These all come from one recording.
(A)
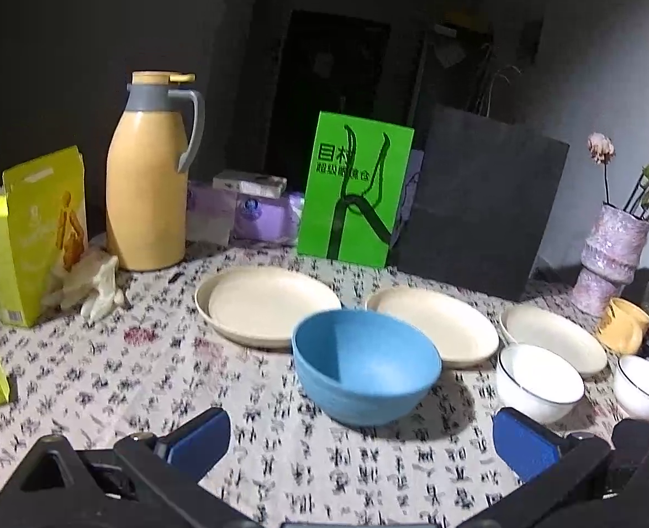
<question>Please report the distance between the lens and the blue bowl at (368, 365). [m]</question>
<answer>0.47 metres</answer>
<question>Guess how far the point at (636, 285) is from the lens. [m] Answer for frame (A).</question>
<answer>1.04 metres</answer>
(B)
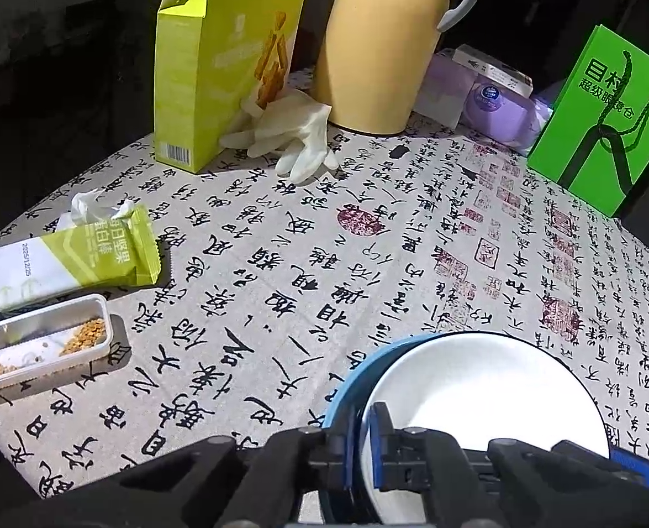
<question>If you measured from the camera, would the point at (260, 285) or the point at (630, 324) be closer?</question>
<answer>the point at (260, 285)</answer>
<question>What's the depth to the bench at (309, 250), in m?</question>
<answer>0.34 metres</answer>
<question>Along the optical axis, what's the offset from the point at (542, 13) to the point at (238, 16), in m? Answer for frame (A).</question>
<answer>0.87 metres</answer>
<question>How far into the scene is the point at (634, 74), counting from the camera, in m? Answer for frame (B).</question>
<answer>0.44 metres</answer>
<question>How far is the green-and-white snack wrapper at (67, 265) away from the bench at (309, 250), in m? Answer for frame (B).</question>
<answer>0.19 metres</answer>
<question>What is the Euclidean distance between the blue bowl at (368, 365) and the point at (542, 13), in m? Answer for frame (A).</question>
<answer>2.61 metres</answer>
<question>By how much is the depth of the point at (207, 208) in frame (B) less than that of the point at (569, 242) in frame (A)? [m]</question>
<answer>1.17 metres</answer>
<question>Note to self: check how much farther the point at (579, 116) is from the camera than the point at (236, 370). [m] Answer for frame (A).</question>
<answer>1.11 metres</answer>
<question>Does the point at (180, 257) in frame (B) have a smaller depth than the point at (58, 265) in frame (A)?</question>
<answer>yes</answer>
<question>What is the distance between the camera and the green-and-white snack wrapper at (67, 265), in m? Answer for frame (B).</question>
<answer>0.24 metres</answer>
